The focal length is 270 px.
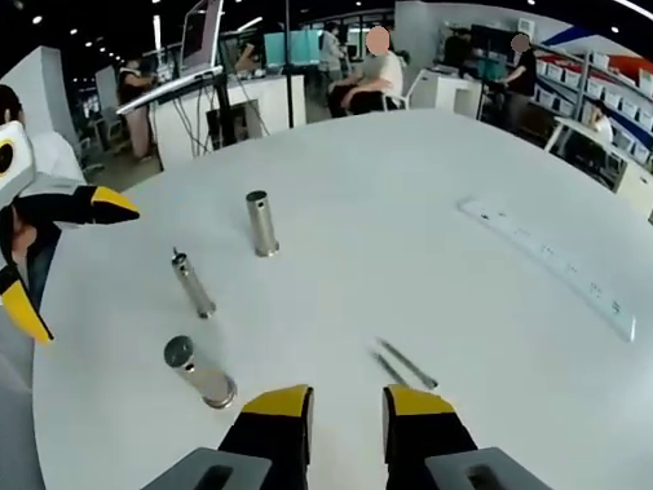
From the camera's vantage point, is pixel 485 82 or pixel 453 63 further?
pixel 453 63

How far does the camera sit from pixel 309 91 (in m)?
3.64

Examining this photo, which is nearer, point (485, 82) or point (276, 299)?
point (276, 299)

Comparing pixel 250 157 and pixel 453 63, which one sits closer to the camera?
pixel 250 157

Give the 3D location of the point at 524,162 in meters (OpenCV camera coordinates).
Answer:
(0.457, -0.204, 0.500)

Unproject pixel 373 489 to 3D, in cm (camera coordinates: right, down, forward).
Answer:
(2.6, 14.2, 11.1)

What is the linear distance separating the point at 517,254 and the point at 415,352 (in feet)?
0.61

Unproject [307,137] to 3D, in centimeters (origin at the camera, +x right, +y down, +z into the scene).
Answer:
(-4.1, -22.7, 54.9)

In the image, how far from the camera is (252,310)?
218mm

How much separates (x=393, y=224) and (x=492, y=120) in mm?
4121

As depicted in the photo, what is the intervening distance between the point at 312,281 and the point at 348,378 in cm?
9.6

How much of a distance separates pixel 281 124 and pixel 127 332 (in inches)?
82.49

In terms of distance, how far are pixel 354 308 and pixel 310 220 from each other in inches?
5.20

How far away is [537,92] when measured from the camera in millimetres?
3155

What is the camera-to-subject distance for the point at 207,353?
18.7 cm

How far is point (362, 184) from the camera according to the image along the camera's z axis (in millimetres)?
381

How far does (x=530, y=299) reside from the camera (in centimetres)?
21.2

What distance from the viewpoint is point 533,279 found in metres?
0.23

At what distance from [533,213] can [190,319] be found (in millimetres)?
460

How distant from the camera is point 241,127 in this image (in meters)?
2.30

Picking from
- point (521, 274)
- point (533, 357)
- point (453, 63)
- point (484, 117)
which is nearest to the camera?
point (533, 357)

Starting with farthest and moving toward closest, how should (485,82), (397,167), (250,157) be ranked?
(485,82) > (250,157) > (397,167)

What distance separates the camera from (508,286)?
8.92 inches
